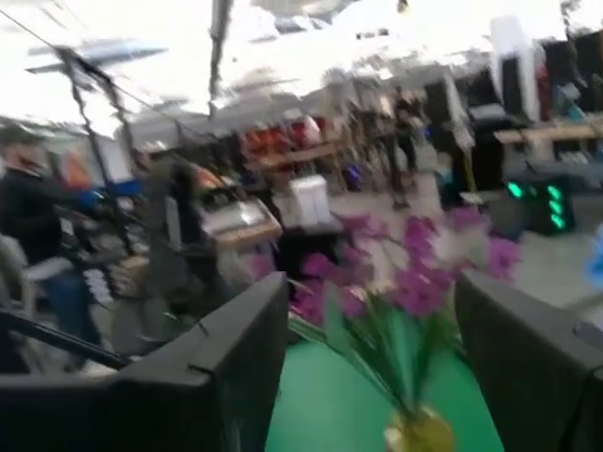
When you look at this picture and think about how far things are from the camera, which would you say is nearer, the spot at (593,134) or the person at (37,214)? Answer: The person at (37,214).
Judging by depth only, is the spot at (34,212) nearer to the viewer than the spot at (135,70)? Answer: Yep.
How far does the camera sit from the spot at (328,124) in metres? Answer: Around 4.91 meters.
